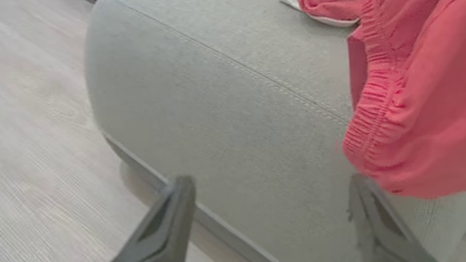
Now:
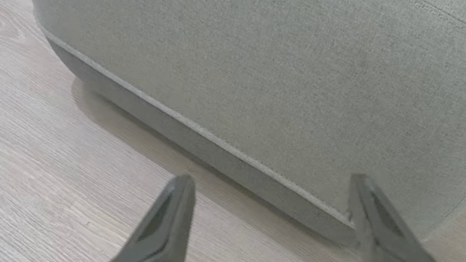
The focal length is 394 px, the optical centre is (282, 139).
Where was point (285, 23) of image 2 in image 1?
[249, 134]
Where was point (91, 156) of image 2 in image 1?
[126, 223]
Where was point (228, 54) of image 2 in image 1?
[214, 153]
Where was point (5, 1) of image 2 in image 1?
[80, 93]
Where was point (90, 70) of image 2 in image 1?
[127, 157]
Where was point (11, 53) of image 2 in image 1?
[78, 136]
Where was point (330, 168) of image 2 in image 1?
[293, 246]
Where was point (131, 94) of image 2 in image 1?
[155, 176]
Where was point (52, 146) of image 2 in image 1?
[98, 214]
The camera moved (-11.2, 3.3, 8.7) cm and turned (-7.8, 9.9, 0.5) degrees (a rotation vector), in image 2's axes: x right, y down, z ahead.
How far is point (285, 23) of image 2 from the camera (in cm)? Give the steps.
In image 1: (249, 134)
Lens distortion: small
Without the rotation = (249, 134) rotated by (7.8, -9.9, -0.5) degrees = (178, 79)
Shift in x = 178 - 285 = -107 px
Pixels from centre = 178 - 282 = -104 px
Depth = (focal length * move right - pixels from centre * move ahead) / shift = (394 * (-11.2) - (-104) * 8.7) / (-107) = (-4412.8 - (-904.8)) / (-107) = -3508 / (-107) = 32.8 cm
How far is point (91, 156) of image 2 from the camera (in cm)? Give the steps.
In image 1: (126, 223)
Lens distortion: small
Without the rotation = (126, 223) rotated by (7.8, -9.9, -0.5) degrees = (45, 175)
Shift in x = 45 - 91 = -46 px
Pixels from centre = 45 - 282 = -237 px
Depth = (focal length * move right - pixels from centre * move ahead) / shift = (394 * (-11.2) - (-237) * 8.7) / (-46) = (-4412.8 - (-2061.9)) / (-46) = -2350.9 / (-46) = 51.1 cm
